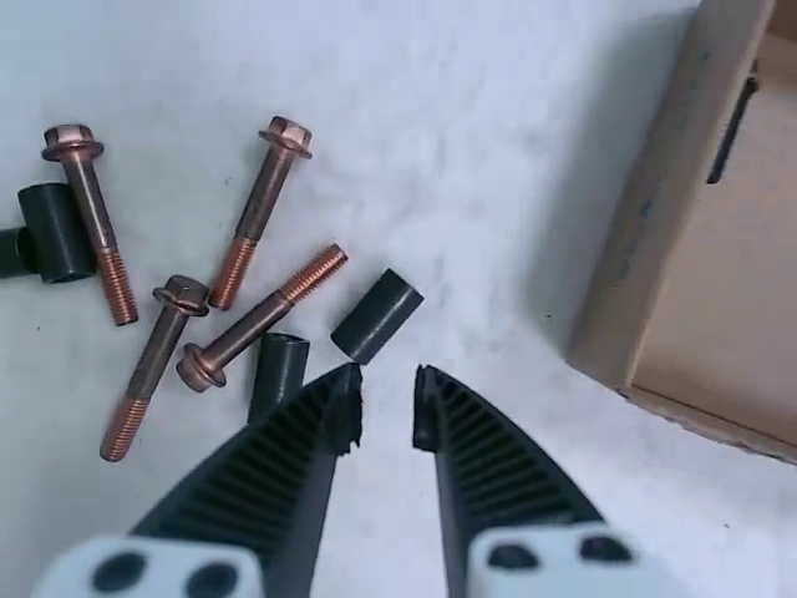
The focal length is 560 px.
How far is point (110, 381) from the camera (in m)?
0.23
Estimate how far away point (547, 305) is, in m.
0.22
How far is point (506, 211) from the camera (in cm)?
22.0
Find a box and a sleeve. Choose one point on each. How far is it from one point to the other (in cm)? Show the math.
Box: at (648, 212), depth ≈ 20.2 cm
Sleeve: at (376, 315), depth ≈ 20.7 cm
Difference across the image ≈ 10.5 cm
Depth difference = 20.7 − 20.2 = 0.5 cm
Total distance = √(difference across the image² + depth difference²) = √(10.5² + 0.5²) = 10.5 cm
